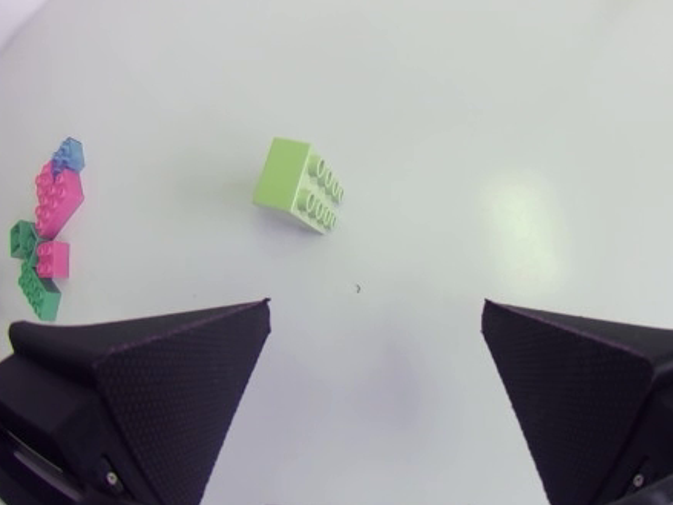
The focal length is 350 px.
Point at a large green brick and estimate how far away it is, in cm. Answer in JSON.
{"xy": [299, 191], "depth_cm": 14.4}
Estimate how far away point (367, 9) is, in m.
0.230
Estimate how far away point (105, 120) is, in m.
0.238
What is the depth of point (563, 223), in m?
0.190
